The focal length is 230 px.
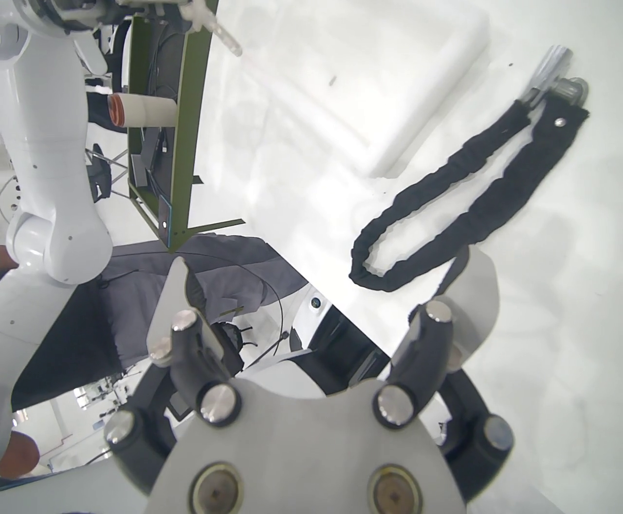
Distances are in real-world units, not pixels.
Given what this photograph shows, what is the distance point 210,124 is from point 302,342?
99.8 centimetres

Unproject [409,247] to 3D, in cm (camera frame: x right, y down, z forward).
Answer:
(12.1, 0.0, 29.0)

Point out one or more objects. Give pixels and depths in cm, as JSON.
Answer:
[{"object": "shallow rectangular white tray", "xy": [413, 112], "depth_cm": 20.9}, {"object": "lock", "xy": [516, 187], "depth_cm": 20.1}]

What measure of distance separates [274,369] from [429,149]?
0.506 meters

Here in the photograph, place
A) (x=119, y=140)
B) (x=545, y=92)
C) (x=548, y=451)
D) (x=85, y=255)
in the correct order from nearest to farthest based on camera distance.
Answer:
(x=545, y=92) < (x=548, y=451) < (x=85, y=255) < (x=119, y=140)

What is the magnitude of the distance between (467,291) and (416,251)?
20.4 centimetres

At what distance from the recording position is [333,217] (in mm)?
346

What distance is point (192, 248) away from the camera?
1.004m

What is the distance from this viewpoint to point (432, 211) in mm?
263

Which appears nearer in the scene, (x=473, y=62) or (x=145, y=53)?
(x=473, y=62)

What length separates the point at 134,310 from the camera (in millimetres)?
720

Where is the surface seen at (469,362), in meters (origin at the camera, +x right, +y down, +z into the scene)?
(0.195, 0.141, 0.280)

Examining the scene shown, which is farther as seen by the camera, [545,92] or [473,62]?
[473,62]

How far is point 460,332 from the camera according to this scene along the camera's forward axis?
73 millimetres

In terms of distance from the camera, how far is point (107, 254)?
37.3 centimetres

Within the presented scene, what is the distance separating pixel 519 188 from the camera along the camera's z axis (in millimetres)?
200

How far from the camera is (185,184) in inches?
25.58

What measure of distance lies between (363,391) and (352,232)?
0.926 ft
